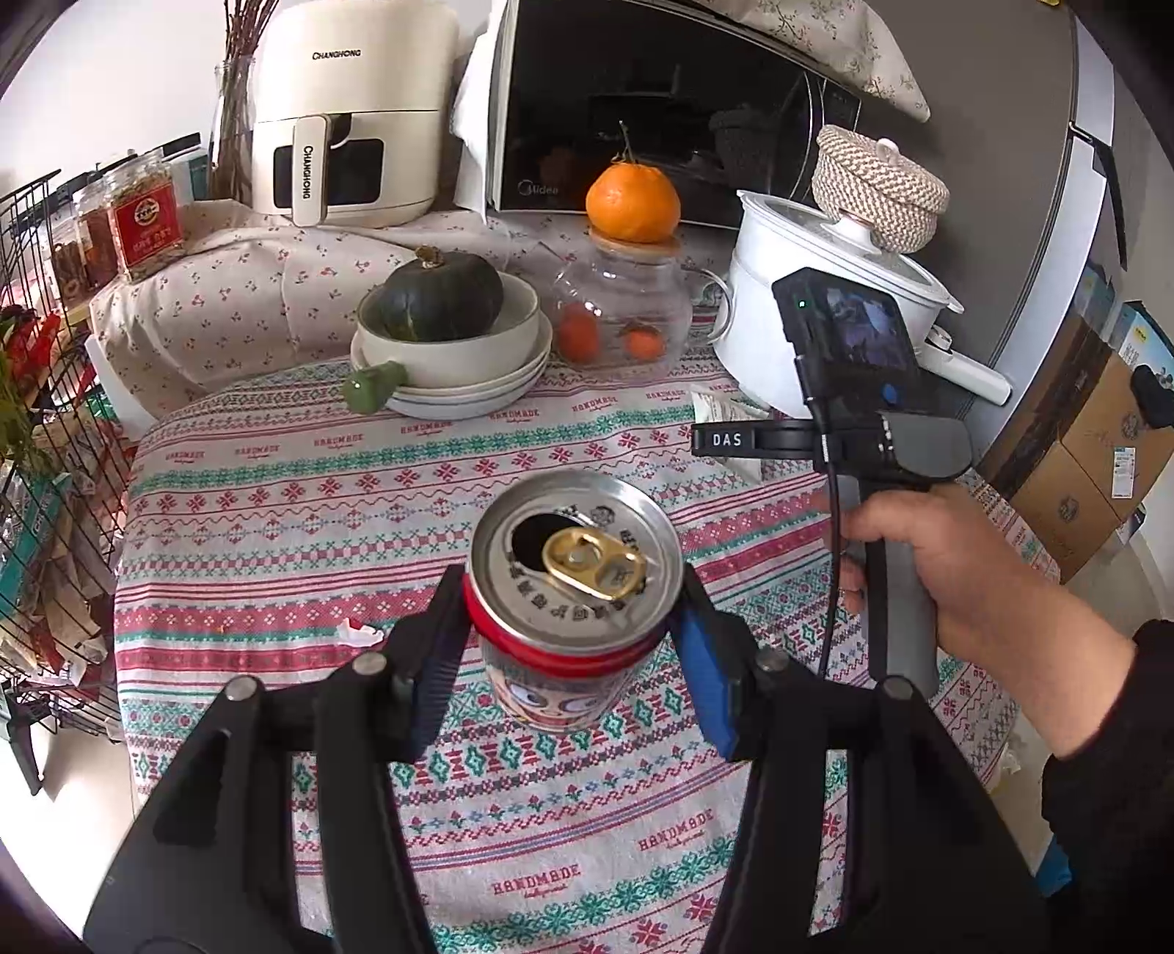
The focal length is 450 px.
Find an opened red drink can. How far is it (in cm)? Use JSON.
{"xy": [577, 595], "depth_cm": 9.3}
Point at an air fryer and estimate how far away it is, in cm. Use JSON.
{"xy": [345, 118], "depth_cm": 31.4}
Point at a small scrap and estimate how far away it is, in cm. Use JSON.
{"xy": [358, 632], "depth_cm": 21.4}
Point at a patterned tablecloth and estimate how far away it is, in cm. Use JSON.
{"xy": [294, 514], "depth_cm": 26.1}
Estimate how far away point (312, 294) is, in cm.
37.4
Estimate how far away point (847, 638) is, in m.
0.245
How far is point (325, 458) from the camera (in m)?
0.301
